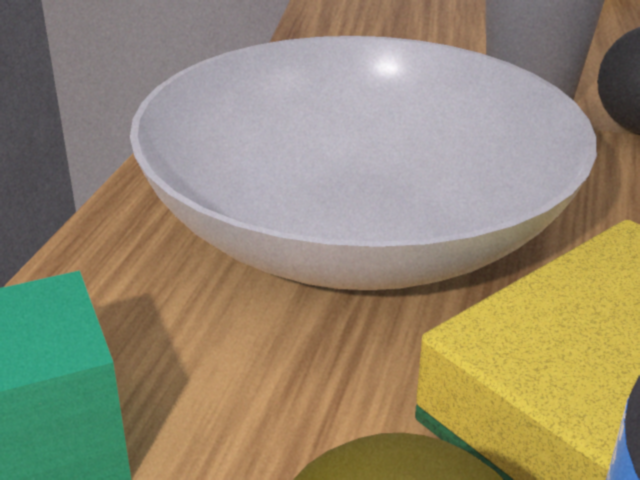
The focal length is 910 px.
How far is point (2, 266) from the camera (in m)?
1.01
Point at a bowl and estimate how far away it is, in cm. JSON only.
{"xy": [362, 158], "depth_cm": 44.6}
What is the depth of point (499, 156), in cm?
42.0
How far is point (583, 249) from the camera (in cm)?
32.4
